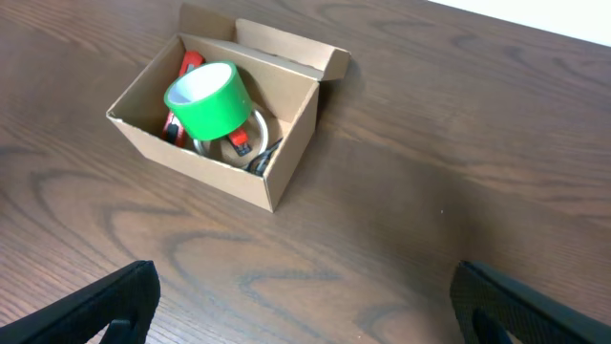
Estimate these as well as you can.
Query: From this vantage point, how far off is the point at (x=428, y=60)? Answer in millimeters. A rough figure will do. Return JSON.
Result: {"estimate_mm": 503}
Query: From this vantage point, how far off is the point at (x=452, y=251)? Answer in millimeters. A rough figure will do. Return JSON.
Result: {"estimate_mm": 364}
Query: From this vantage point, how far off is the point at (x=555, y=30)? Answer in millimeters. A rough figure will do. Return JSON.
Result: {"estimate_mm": 538}
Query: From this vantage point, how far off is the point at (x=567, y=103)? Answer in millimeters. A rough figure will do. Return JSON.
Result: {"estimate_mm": 466}
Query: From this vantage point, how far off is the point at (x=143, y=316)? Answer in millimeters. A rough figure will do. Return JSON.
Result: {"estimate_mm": 90}
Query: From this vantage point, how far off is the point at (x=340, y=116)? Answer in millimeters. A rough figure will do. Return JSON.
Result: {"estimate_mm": 451}
